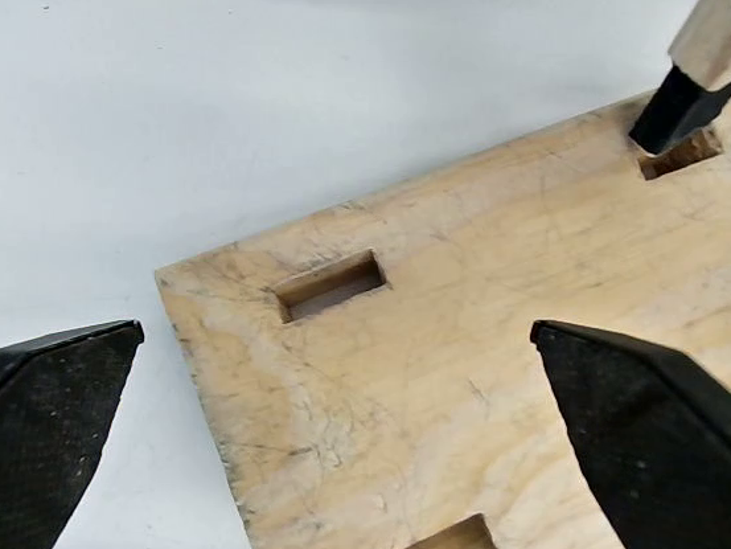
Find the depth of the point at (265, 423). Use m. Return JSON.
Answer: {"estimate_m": 0.115}
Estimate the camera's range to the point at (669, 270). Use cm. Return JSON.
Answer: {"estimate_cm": 14.5}
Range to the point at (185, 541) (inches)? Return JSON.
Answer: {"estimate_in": 5.1}
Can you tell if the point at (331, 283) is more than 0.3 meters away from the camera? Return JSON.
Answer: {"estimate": false}
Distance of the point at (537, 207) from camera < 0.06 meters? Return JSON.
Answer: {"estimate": false}
